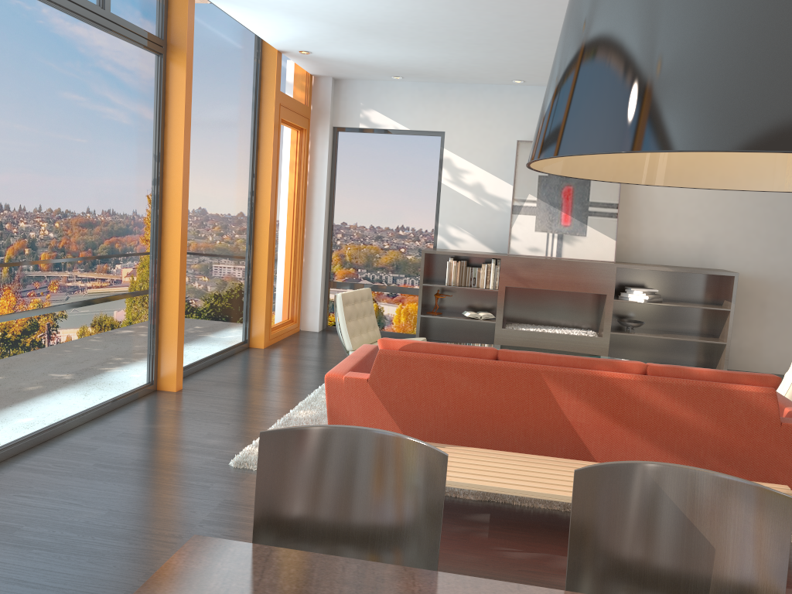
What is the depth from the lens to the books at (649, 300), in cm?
763.7
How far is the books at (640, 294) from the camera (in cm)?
763.3
